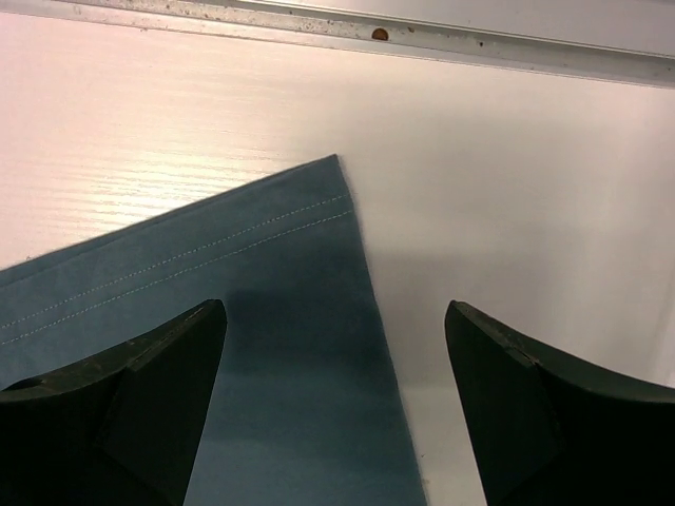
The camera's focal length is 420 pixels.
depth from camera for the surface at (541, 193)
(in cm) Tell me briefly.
The camera is 15 cm from the surface at (541, 193).

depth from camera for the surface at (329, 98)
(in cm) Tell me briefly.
The camera is 15 cm from the surface at (329, 98).

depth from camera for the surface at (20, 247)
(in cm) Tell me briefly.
The camera is 15 cm from the surface at (20, 247).

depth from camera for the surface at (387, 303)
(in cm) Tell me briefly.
The camera is 16 cm from the surface at (387, 303).

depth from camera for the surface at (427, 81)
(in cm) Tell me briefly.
The camera is 15 cm from the surface at (427, 81).

